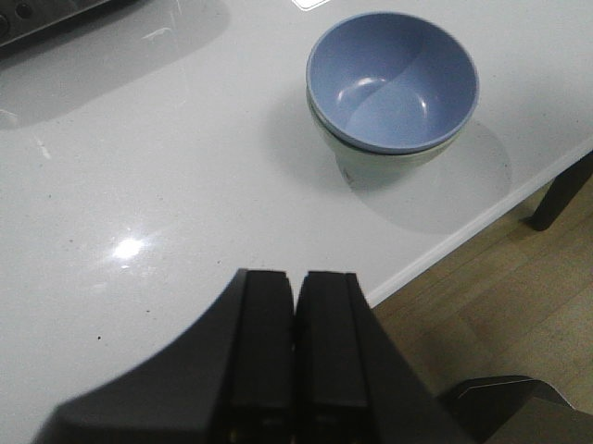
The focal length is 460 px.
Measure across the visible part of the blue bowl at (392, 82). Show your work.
Actual size: about 13.2 cm
Opposite edges: (307, 83), (477, 83)
Apparent size = 477 - 307 = 170 px
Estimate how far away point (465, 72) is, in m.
0.367
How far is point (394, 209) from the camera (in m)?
0.377
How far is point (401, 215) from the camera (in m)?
0.374
